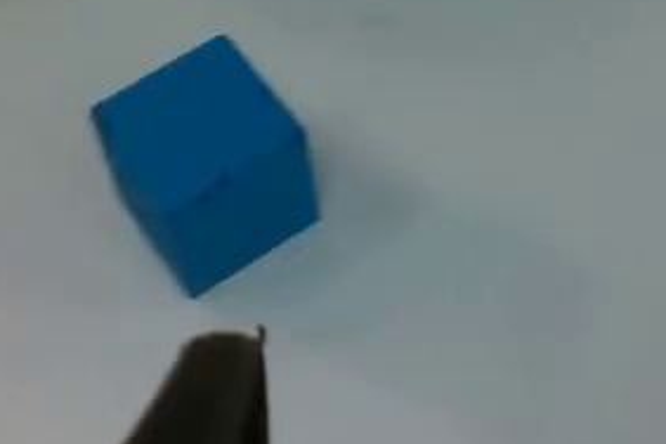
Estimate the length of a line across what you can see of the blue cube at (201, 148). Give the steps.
Physical size ≈ 6.6 cm
Endpoints: (153, 71), (266, 251)
Size in the image = √((266 − 153)² + (251 − 71)²) = 213 px
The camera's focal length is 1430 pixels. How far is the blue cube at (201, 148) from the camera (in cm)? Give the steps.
Depth = focal length × physical size ÷ size in the image = 1430 × 6.6 ÷ 213 = 44.3 cm
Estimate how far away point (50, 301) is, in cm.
45.0
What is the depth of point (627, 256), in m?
0.442
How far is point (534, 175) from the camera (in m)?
0.464
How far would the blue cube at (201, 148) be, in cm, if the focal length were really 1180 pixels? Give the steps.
Depth = focal length × physical size ÷ size in the image = 1180 × 6.6 ÷ 213 = 36.6 cm
